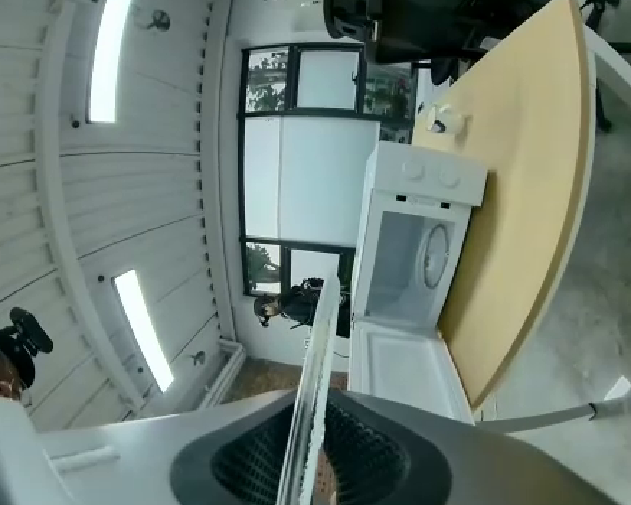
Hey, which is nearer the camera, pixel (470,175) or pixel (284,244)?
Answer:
pixel (470,175)
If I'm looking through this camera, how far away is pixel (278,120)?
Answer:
around 2.51 m
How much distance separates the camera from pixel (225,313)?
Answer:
around 3.17 m
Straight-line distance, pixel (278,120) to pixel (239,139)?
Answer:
around 0.56 m
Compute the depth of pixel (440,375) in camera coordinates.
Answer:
around 0.38 m
